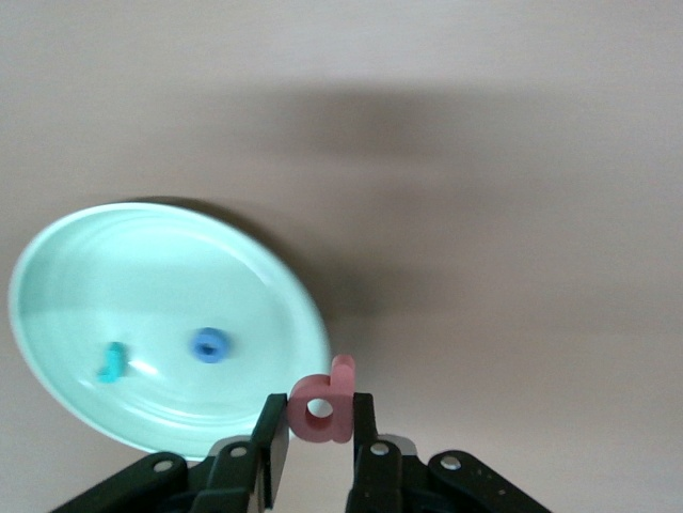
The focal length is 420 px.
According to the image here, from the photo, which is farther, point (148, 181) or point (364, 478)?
point (148, 181)

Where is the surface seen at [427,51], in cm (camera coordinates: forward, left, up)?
(20.1, -4.0, 10.2)

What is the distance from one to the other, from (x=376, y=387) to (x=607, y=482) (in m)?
0.206

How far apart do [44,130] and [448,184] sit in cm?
22.7

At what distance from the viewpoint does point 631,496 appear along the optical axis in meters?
0.328

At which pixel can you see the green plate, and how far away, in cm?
[64, 251], 24.1 cm

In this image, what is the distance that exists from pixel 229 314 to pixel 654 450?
12.82 inches

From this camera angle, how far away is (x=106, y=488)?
99 millimetres

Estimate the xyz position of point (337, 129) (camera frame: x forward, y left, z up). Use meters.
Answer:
(0.220, 0.004, 0.070)

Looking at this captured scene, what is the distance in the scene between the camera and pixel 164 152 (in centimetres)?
22.9

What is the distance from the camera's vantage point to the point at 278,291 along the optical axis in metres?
0.248

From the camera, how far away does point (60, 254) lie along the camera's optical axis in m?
0.240

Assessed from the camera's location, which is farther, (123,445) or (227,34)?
(123,445)

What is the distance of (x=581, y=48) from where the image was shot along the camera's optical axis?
19.7 cm

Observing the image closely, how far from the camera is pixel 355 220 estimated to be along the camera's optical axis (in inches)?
9.49

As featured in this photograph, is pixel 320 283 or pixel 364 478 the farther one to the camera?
pixel 320 283

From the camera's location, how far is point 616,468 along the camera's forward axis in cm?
31.6

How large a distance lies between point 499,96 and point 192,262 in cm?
19.5
